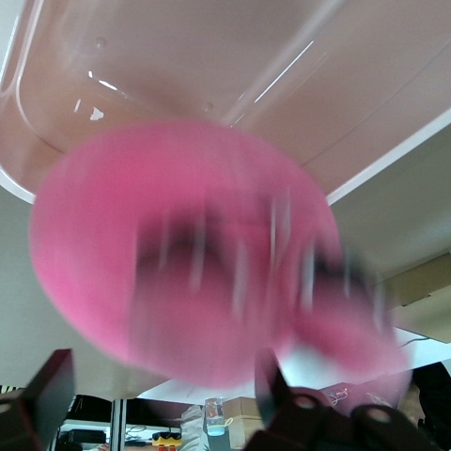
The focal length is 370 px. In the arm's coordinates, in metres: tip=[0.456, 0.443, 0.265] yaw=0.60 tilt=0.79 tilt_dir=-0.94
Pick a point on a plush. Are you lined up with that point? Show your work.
Plush: pixel (164, 372)
Where the gripper would land, going straight down: (163, 359)
Gap right in the image ≈ 0.001 m
Gap up in the image ≈ 0.002 m
Image right, in the arm's axes = (cos(yaw), sin(yaw)) = (cos(0.60), sin(0.60)) = (0.825, 0.565)
Image up, in the arm's axes = (-sin(yaw), cos(yaw)) = (-0.565, 0.825)
Move = gap right × image right + gap up × image up = 0.001 × (0.825, 0.565) + 0.002 × (-0.565, 0.825) = (0.000, 0.002) m
Target = tip + move = (0.456, 0.443) + (0.000, 0.002) = (0.456, 0.445) m
Distance to move = √(0.000² + 0.002²) = 0.002 m
Lined up (within 0.02 m)? 0.002 < 0.02, so yes
